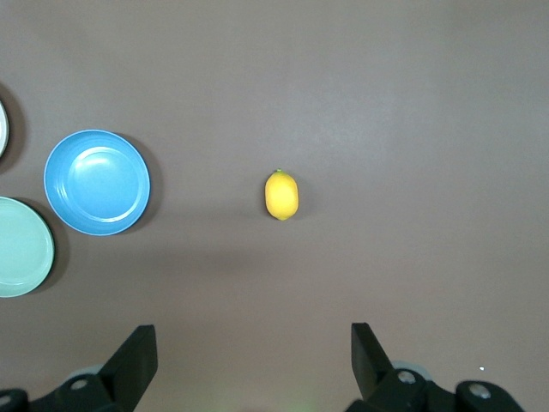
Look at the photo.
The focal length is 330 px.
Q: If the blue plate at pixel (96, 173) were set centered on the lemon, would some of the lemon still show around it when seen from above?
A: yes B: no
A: B
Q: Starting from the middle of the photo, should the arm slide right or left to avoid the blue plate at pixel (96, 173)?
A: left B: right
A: B
